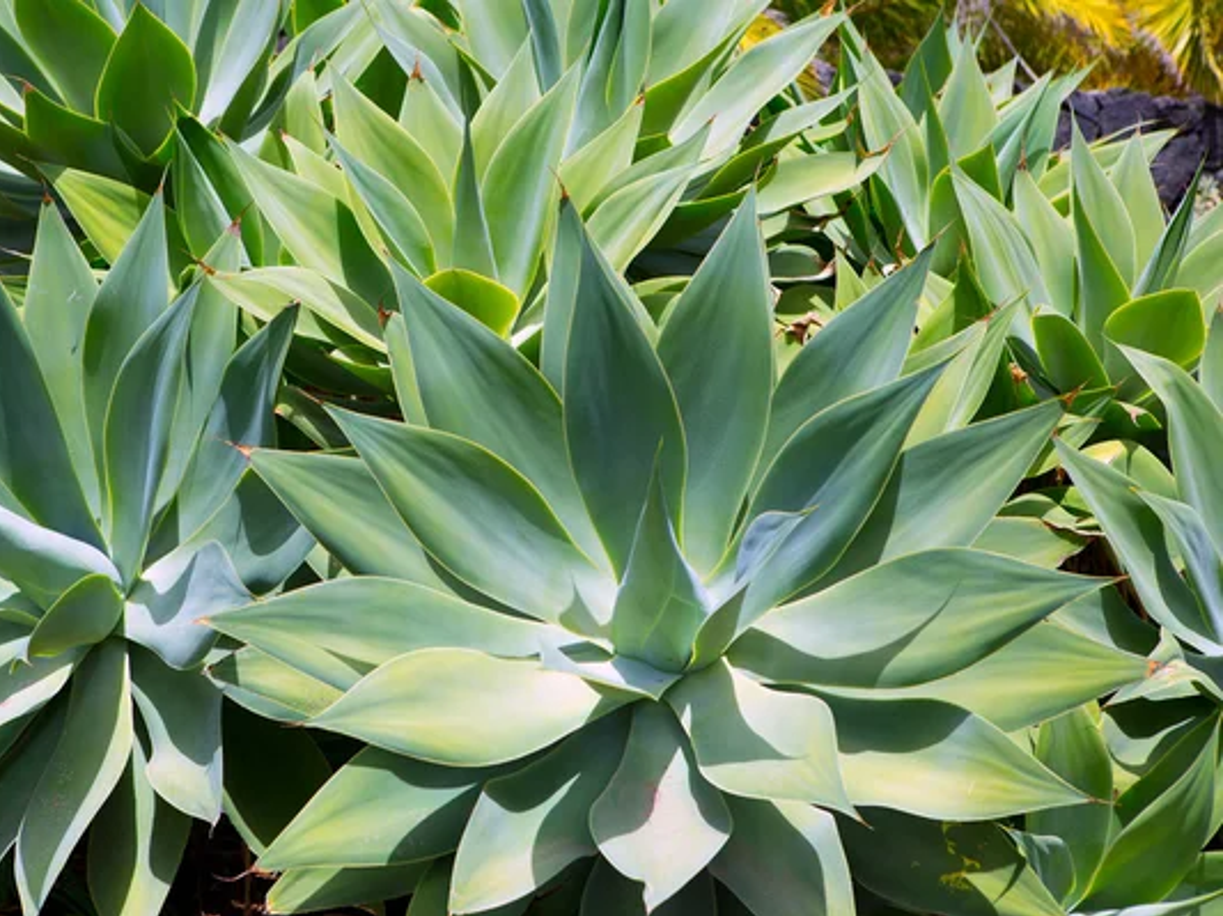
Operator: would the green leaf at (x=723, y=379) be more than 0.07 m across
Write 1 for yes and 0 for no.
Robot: 1
